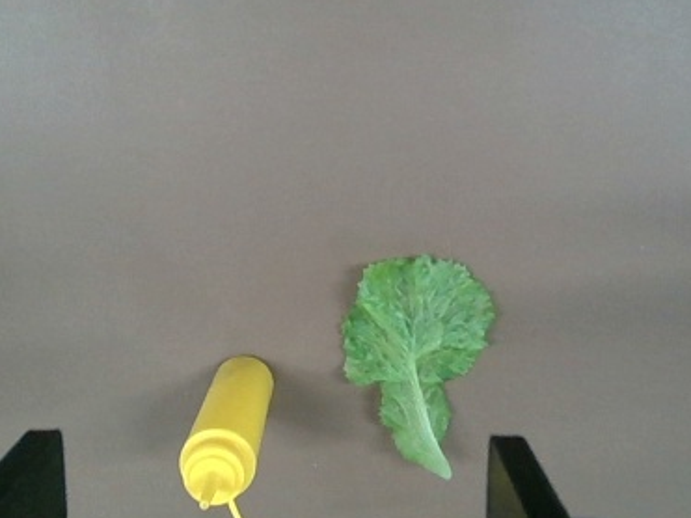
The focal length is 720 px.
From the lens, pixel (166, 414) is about 24 inches away.
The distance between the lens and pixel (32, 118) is 21 inches.
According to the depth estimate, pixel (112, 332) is 23 inches from the camera.
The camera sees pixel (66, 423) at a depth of 24 inches.
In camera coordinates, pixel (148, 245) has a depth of 22 inches.
